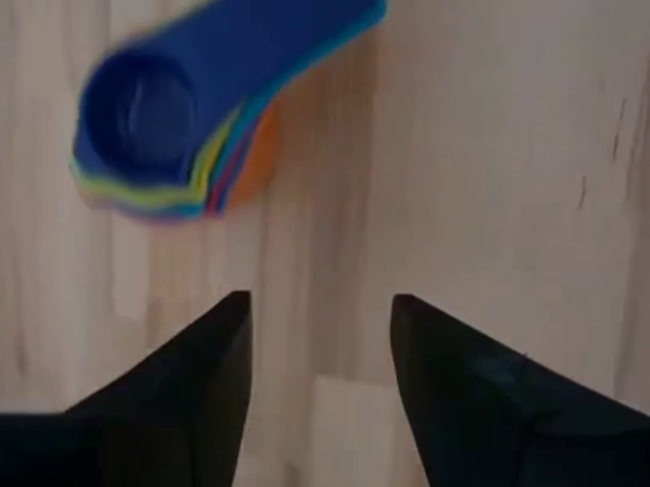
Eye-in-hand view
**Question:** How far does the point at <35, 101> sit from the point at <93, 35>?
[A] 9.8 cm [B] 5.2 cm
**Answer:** B

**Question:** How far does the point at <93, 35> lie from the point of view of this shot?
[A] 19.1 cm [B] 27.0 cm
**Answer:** B

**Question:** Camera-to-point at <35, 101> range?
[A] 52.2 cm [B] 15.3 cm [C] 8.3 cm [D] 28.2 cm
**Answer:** D

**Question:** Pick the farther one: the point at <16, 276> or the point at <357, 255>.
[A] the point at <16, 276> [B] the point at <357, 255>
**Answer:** A

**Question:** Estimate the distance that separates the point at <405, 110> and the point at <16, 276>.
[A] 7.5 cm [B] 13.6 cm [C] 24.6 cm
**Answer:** C

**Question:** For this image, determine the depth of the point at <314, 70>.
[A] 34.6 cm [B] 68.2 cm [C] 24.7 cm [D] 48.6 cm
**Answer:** C

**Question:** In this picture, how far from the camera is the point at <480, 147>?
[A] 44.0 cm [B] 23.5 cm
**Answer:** B

